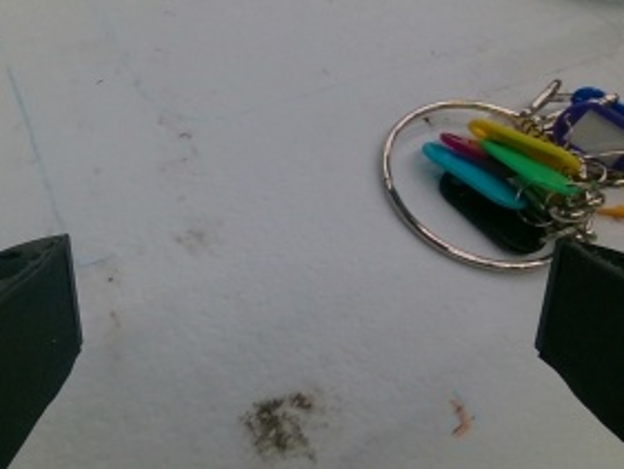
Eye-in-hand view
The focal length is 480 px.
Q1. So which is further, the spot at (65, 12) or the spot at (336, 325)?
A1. The spot at (65, 12).

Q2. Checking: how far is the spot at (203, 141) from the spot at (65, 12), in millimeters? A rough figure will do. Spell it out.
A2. One hundred twenty-eight millimetres.

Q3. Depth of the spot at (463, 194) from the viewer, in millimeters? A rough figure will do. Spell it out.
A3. Two hundred six millimetres.

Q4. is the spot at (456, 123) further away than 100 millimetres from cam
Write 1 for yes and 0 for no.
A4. 1

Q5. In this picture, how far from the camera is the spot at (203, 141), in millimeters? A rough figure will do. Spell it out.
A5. Two hundred nine millimetres.

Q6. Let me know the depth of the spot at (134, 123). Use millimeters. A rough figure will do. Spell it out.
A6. Two hundred nine millimetres.

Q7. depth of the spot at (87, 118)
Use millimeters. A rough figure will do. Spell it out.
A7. Two hundred seven millimetres.

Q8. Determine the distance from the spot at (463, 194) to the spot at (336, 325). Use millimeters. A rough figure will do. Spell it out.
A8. Eighty-two millimetres.

